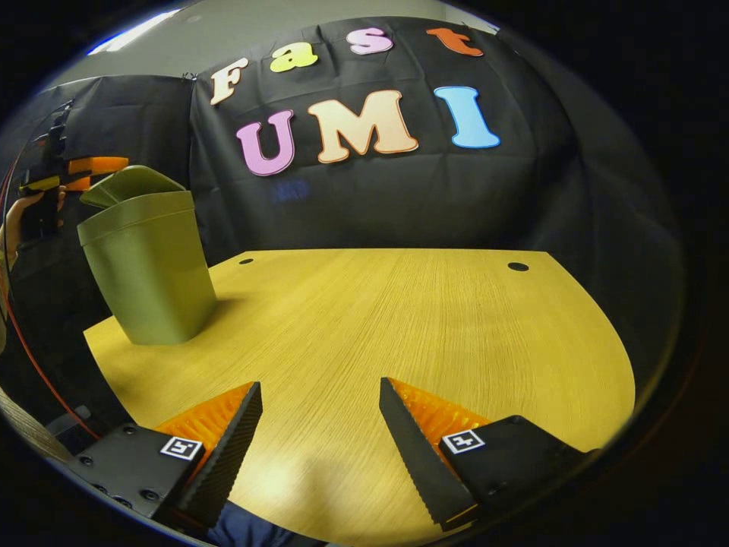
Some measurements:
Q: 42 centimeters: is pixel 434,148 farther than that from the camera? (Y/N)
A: Y
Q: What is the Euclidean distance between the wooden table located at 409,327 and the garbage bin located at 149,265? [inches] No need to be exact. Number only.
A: 17
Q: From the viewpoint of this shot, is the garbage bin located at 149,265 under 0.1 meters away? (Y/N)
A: N
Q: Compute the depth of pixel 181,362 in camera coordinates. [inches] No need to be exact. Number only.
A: 12
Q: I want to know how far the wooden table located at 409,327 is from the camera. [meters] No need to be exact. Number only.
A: 0.37
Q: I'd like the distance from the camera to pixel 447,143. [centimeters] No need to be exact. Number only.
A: 68
